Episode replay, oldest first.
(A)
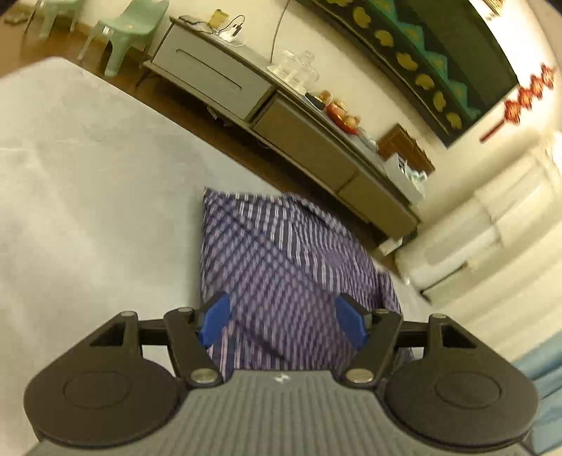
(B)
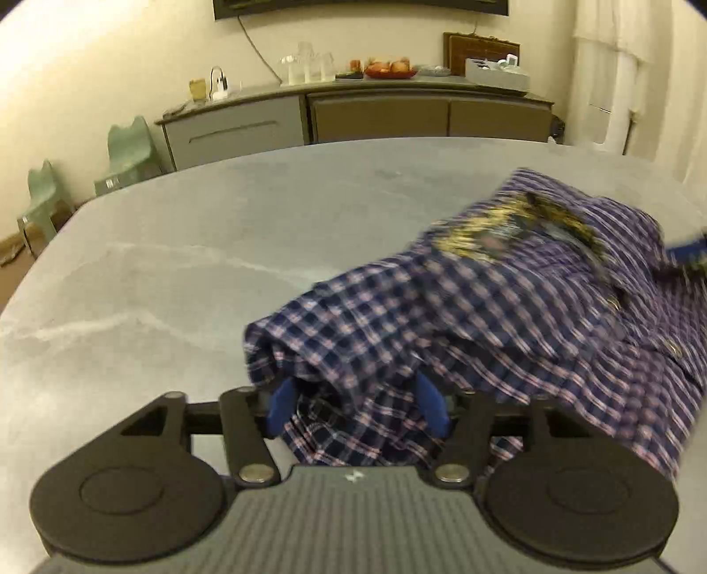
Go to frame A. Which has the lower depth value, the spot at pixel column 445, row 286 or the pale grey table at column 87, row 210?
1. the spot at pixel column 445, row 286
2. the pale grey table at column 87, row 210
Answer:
2
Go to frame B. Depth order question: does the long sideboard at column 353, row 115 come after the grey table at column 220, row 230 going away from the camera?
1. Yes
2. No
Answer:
1
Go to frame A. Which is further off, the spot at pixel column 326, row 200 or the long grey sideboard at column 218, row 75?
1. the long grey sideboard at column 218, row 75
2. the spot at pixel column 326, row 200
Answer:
2
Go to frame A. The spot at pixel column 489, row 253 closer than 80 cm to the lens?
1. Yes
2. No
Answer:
2
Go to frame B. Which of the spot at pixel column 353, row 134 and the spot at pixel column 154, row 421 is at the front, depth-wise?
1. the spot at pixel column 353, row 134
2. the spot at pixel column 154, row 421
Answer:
2
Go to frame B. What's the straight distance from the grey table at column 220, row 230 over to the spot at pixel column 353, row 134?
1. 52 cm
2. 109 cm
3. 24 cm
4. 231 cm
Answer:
2
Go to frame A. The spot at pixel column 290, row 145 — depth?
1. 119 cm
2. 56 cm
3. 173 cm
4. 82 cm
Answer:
1
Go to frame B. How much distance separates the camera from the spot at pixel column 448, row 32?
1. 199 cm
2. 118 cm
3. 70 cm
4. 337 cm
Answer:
2
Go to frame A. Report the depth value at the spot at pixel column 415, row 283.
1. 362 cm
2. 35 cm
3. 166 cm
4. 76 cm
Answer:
3
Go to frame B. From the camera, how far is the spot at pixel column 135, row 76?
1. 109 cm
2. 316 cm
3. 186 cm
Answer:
1
